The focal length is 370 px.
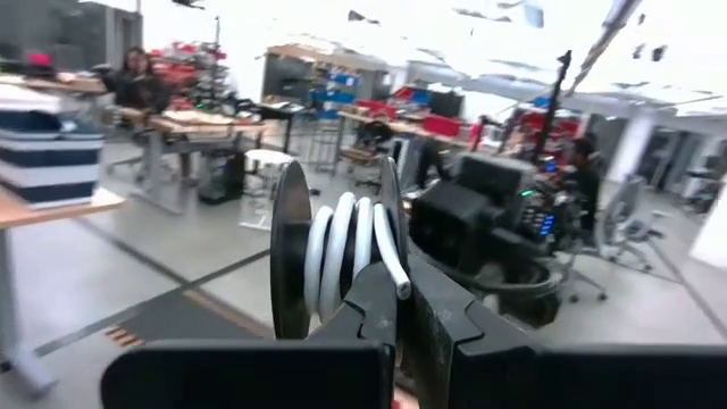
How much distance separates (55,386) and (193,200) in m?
2.491

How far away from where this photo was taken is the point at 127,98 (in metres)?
3.466

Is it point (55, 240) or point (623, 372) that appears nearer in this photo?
point (623, 372)

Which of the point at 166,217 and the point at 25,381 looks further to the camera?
the point at 166,217

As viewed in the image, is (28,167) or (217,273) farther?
(217,273)

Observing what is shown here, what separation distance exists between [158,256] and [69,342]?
954 mm

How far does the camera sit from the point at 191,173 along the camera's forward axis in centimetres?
393.4

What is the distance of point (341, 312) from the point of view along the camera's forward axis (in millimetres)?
70

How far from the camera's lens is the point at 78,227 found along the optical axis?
284.8cm

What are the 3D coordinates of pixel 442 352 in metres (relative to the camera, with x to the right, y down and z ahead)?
(0.014, 0.027, 0.068)

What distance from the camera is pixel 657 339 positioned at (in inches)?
115.37

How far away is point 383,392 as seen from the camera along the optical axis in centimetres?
3.6

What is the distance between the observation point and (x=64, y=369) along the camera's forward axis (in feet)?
5.386

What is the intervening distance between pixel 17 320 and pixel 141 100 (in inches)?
95.22

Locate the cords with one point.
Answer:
(345, 245)

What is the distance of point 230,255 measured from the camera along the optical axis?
2.923 metres

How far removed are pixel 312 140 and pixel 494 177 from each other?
5.317m

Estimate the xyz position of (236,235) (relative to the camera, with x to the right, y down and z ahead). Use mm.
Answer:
(-1150, 252, 3279)
